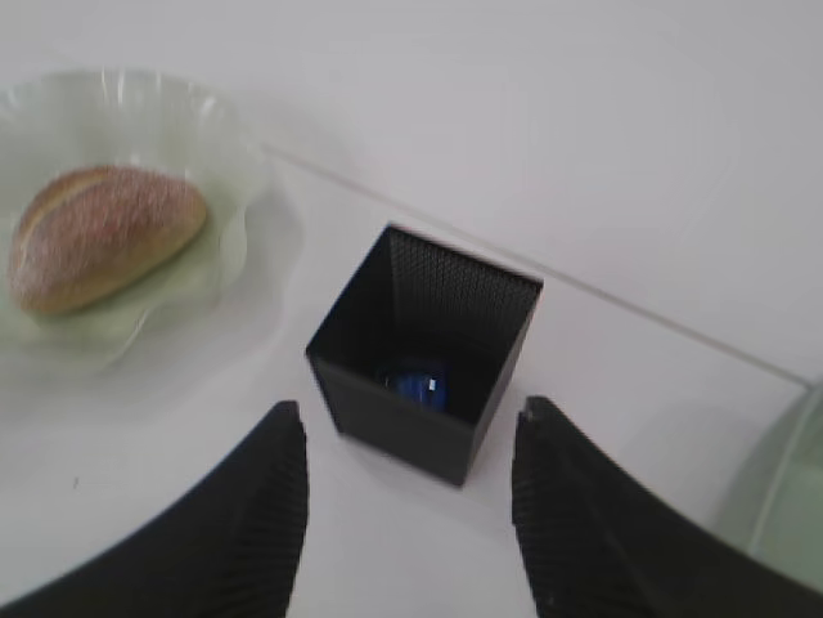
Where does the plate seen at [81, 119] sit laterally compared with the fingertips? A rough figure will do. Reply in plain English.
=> Seen from the wrist camera, the plate is offset from the fingertips by 204 mm to the left.
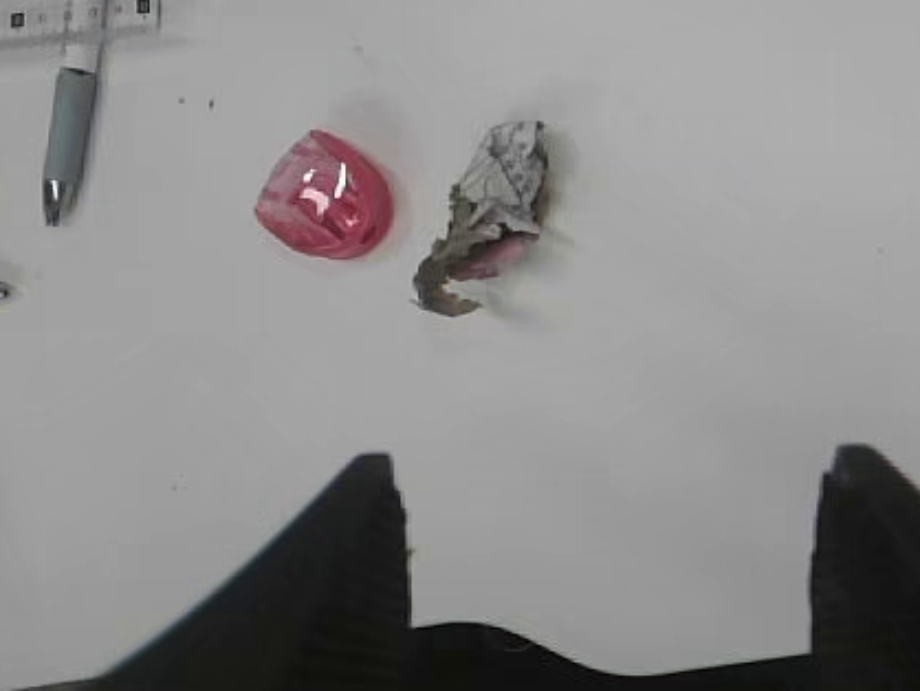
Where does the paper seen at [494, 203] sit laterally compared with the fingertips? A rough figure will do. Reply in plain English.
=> Seen from the wrist camera, the paper seen at [494, 203] is offset from the fingertips by 31 mm to the left.
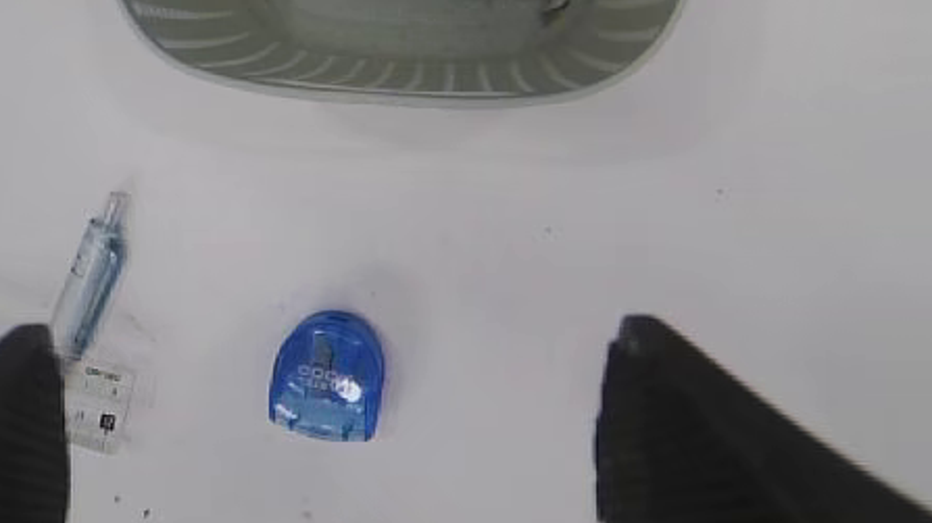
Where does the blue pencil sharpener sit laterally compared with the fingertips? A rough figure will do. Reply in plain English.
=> Seen from the wrist camera, the blue pencil sharpener is offset from the fingertips by 4 mm to the right.
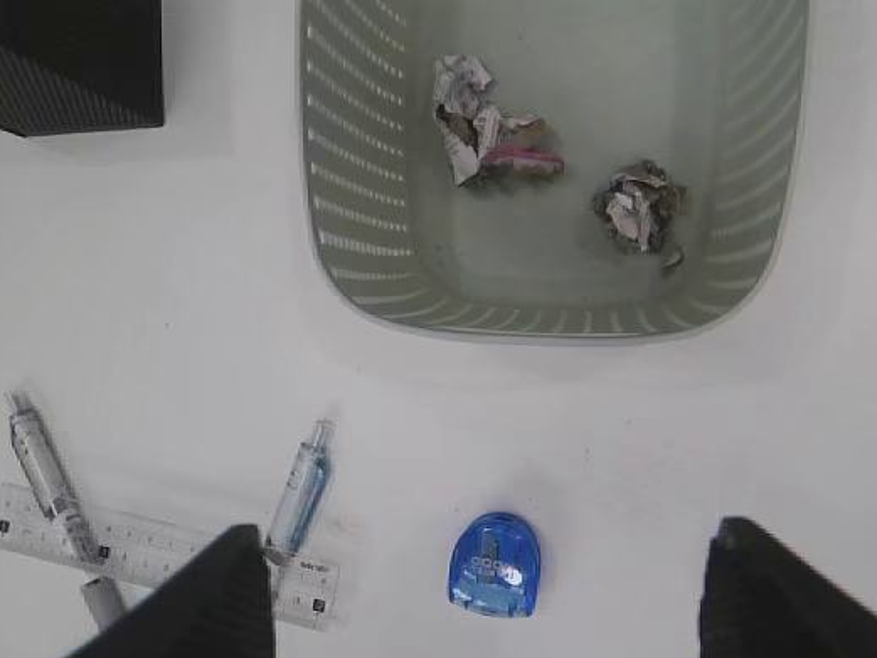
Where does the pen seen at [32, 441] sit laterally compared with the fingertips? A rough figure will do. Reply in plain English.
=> Seen from the wrist camera, the pen seen at [32, 441] is offset from the fingertips by 198 mm to the left.
